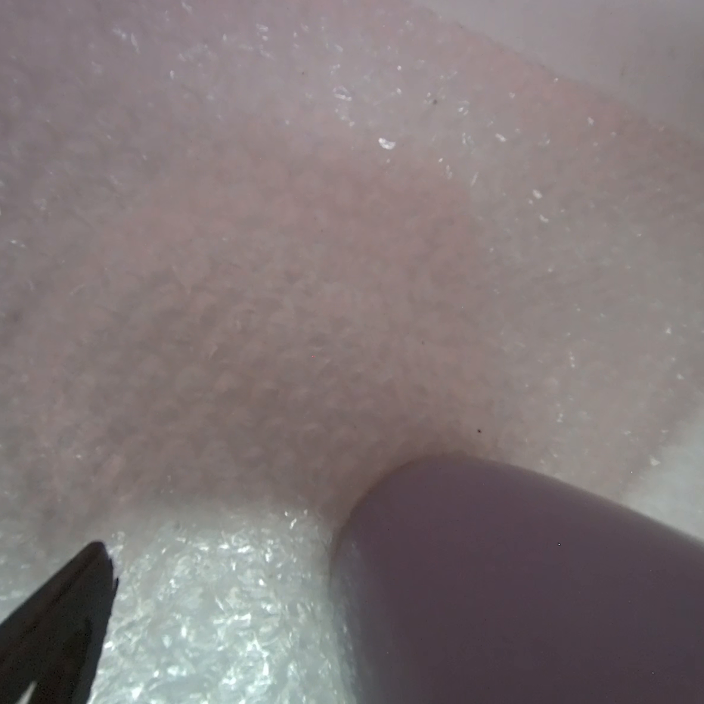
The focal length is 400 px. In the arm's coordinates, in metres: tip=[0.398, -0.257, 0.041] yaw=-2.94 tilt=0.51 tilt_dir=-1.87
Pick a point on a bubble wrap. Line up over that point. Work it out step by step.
Bubble wrap: at (219, 298)
Going straight down, the gripper lands at: (273, 520)
Offset right in the picture ≈ -0.015 m
Offset up in the picture ≈ 0.061 m
Picture right, in the arm's axes = (cos(yaw), sin(yaw)) = (cos(-2.94), sin(-2.94)) = (-0.980, -0.200)
Picture up, in the arm's axes = (-sin(yaw), cos(yaw)) = (0.200, -0.980)
Move = offset right × picture right + offset up × picture up = -0.015 × (-0.980, -0.200) + 0.061 × (0.200, -0.980) = (0.027, -0.057) m
Goal = tip + move = (0.398, -0.257) + (0.027, -0.057) = (0.425, -0.314) m
Length of the move = √(0.027² + (-0.057)²) = 0.063 m
Already lined up (within 0.02 m)? 0.063 ≥ 0.02, so no
